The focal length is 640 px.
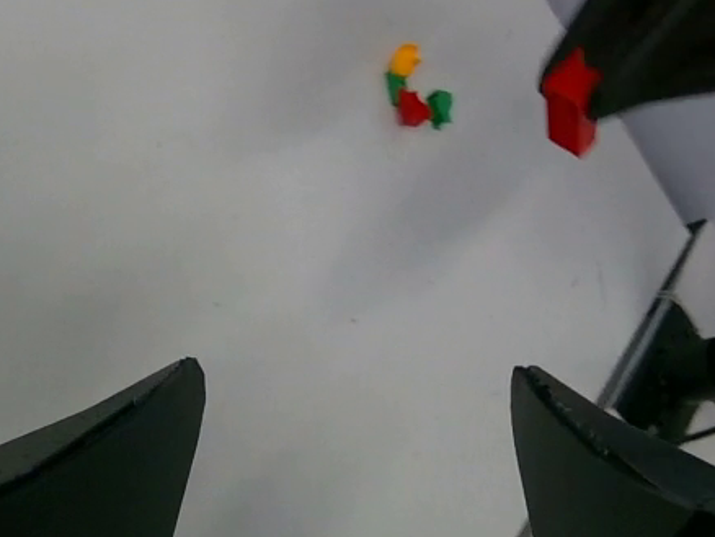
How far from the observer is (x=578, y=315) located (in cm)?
61.7

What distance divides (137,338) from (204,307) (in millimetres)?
46

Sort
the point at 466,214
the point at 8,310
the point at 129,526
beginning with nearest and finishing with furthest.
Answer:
the point at 129,526 → the point at 8,310 → the point at 466,214

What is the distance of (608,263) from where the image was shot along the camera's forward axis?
67.4cm

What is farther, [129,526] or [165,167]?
[165,167]

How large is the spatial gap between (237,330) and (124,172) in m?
0.118

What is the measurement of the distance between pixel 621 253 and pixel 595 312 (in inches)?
4.01

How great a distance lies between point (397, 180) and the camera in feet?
1.735

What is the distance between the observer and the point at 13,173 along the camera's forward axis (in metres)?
0.358

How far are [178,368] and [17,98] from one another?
305mm

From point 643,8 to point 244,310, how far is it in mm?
284

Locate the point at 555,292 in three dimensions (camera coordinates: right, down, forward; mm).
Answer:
(190, 24, 605)

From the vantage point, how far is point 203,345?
1.271 feet

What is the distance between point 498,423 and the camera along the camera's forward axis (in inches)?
19.98

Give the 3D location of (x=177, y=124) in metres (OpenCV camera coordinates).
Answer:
(-0.118, -0.094, 0.427)

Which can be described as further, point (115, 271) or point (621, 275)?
point (621, 275)

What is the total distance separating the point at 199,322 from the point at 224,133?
13.7 cm

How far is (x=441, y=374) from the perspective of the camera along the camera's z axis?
1.605ft

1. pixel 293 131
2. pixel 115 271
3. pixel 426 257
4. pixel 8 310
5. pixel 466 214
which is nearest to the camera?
pixel 8 310

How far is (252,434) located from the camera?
386mm

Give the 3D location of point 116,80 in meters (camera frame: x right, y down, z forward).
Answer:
(-0.152, -0.118, 0.413)

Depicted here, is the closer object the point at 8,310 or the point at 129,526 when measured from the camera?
the point at 129,526

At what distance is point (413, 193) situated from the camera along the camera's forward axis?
53.4cm
